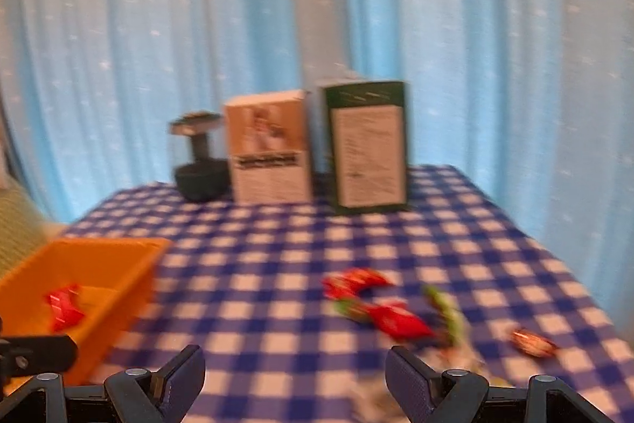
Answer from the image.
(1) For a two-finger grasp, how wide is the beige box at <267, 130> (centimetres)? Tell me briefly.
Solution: The beige box at <267, 130> is approximately 13.8 centimetres in width.
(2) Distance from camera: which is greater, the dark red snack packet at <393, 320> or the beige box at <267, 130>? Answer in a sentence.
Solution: For the dark red snack packet at <393, 320> versus the beige box at <267, 130>, the deeper object is the beige box.
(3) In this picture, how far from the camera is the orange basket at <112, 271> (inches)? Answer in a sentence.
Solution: Relative to the camera, the orange basket at <112, 271> sits at a depth of 19.2 inches.
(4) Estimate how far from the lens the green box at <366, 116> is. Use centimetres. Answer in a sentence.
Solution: Looking through the camera, the green box at <366, 116> is about 54.4 centimetres away.
